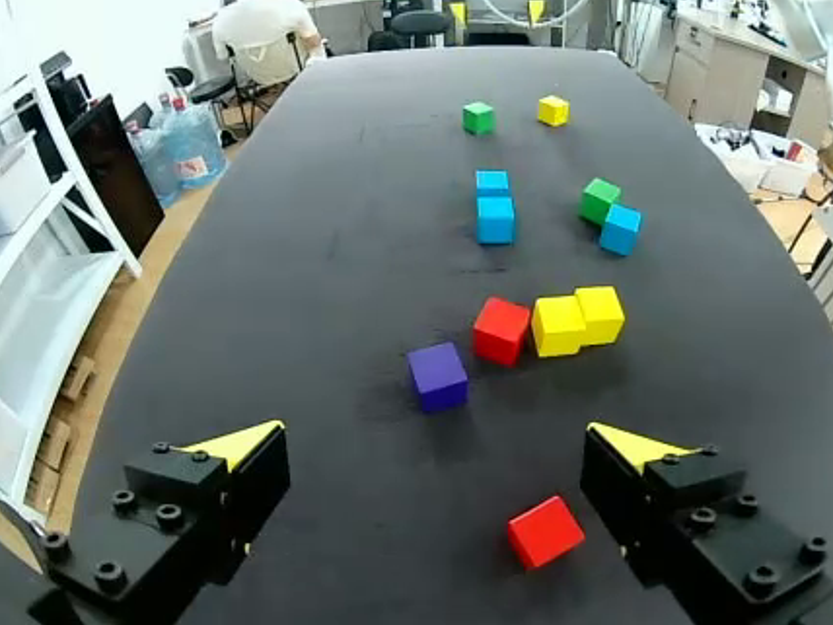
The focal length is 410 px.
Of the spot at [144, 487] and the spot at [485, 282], the spot at [485, 282] is lower.
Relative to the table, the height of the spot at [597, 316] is 1.1 in.
